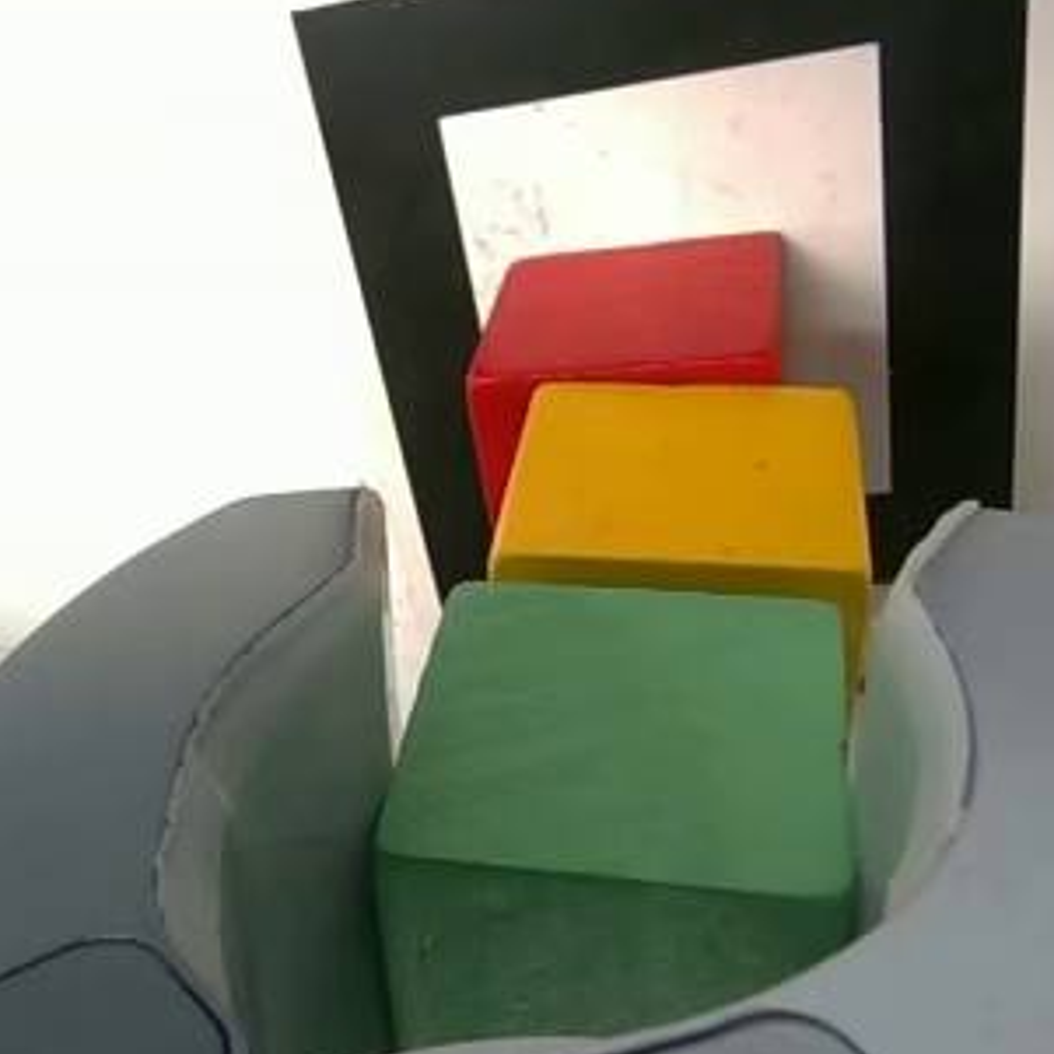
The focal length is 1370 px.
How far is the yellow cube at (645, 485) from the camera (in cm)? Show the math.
Real size ≈ 4.2 cm
Opposite edges: (515, 451), (867, 545)
Size in the image = √((867 - 515)² + (545 - 451)²) = 364 px
Distance from the camera = focal length × real size / size in the image = 1370 × 4.2 / 364 = 15.8 cm
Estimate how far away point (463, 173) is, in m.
0.21
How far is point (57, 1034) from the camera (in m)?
0.07
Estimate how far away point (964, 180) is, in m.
0.19
